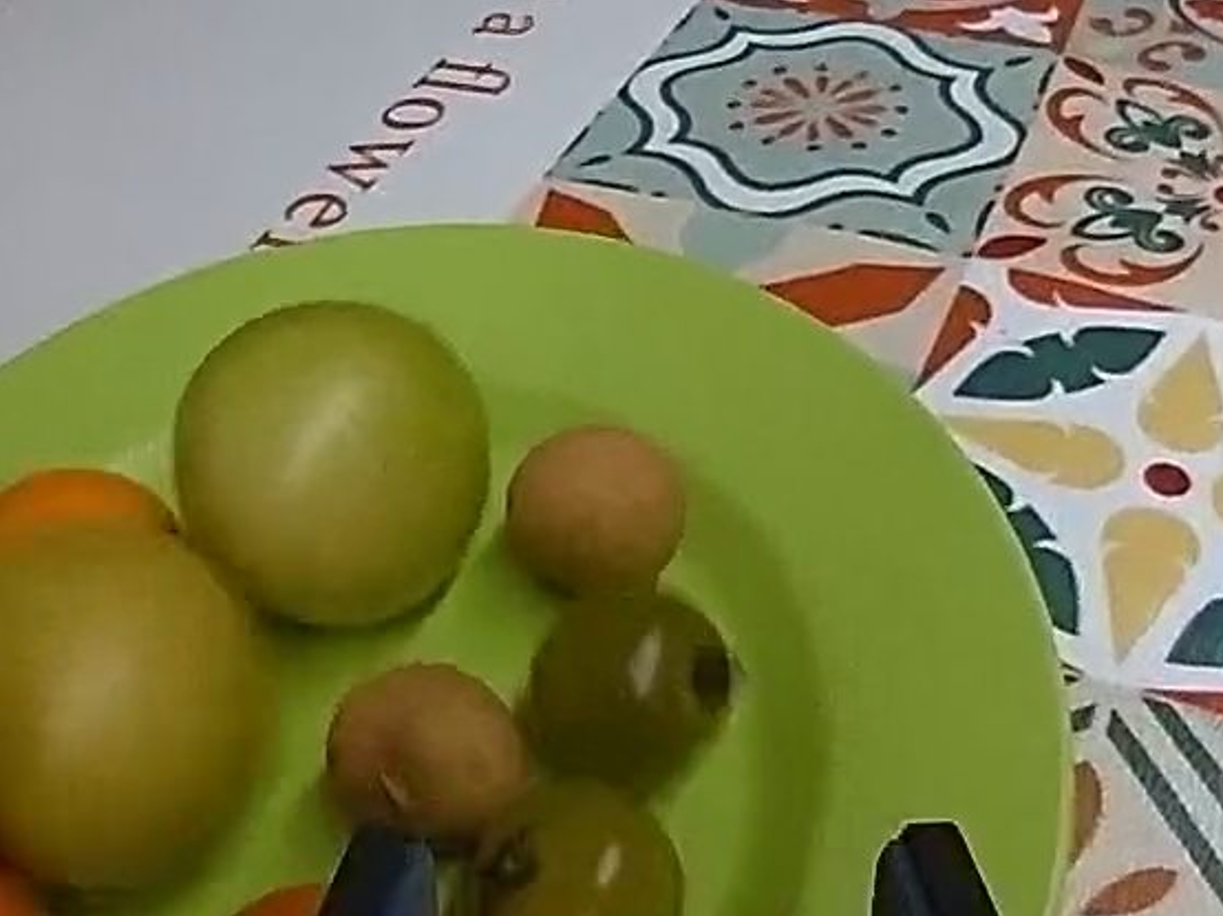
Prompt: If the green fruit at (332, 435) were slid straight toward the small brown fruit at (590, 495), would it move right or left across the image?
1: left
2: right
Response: 2: right

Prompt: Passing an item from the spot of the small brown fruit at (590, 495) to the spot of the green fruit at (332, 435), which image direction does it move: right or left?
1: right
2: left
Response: 2: left

